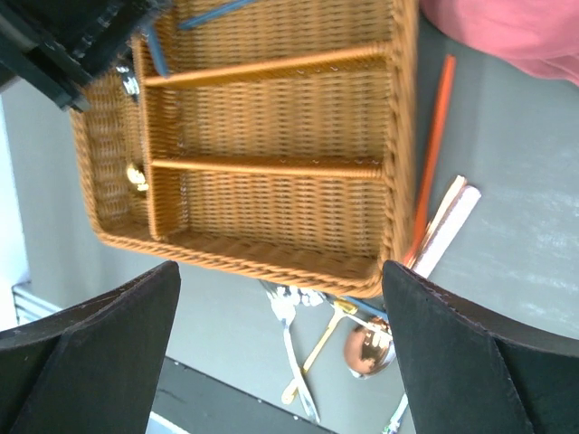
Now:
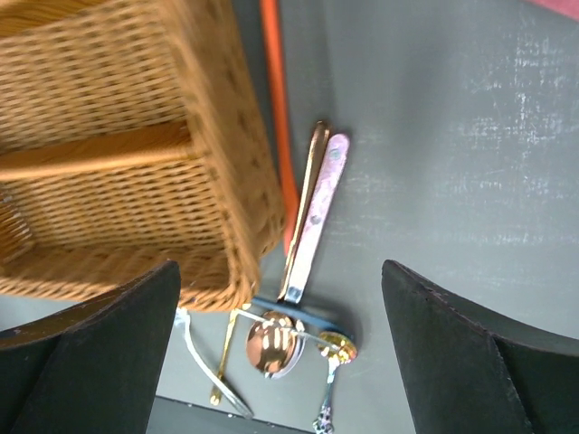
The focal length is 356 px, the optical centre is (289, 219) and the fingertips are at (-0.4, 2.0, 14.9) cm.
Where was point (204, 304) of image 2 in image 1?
[345, 288]
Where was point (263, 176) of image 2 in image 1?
[410, 205]
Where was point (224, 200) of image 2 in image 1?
[392, 211]
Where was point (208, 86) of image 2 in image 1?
[411, 137]
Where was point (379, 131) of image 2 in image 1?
[503, 191]
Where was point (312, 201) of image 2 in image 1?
[438, 233]
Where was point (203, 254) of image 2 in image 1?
[335, 257]
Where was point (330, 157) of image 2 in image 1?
[461, 203]
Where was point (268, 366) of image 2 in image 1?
[359, 367]
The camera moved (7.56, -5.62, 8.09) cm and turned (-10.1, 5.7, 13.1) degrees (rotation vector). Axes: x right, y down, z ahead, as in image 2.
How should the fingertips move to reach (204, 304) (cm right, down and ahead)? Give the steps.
In image 1: (345, 288)
Lens distortion: small
Without the rotation = (345, 288) rotated by (10.1, -5.7, -13.1) degrees = (315, 214)
Parallax in x = 315 − 204 = 111 px
Pixels from centre = 315 − 289 = 26 px
Depth = (focal length × move right − pixels from centre × move ahead) / parallax = (356 × 7.56 − 26 × 8.09) / 111 = (2691.36 − 210.34) / 111 = 2481.02 / 111 = 22.4 cm
Right of the camera = (x − centre x) × depth / focal length = (204 − 289) × 22.4 / 356 = -5.3 cm
Down from the camera = (y − centre y) × depth / focal length = (304 − 219) × 22.4 / 356 = 5.3 cm
From the fingertips = (right, down, depth) − fingertips = (-5.3, 5.3, 22.4) − (-0.4, 2.0, 14.9) = (-4.9, 3.3, 7.5) cm
Between the fingers? no
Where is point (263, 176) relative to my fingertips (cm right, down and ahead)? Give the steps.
In image 1: (410, 205)
Lens distortion: small
Without the rotation = (410, 205) rotated by (10.1, -5.7, -13.1) degrees = (361, 119)
Parallax in x = 361 − 263 = 98 px
Pixels from centre = 361 − 289 = 72 px
Depth = (focal length × move right − pixels from centre × move ahead) / parallax = (356 × 7.56 − 72 × 8.09) / 98 = (2691.36 − 582.48) / 98 = 2108.88 / 98 = 21.5 cm
Right of the camera = (x − centre x) × depth / focal length = (263 − 289) × 21.5 / 356 = -1.6 cm
Down from the camera = (y − centre y) × depth / focal length = (176 − 219) × 21.5 / 356 = -2.6 cm
From the fingertips = (right, down, depth) − fingertips = (-1.6, -2.6, 21.5) − (-0.4, 2.0, 14.9) = (-1.2, -4.6, 6.6) cm
Between the fingers? no
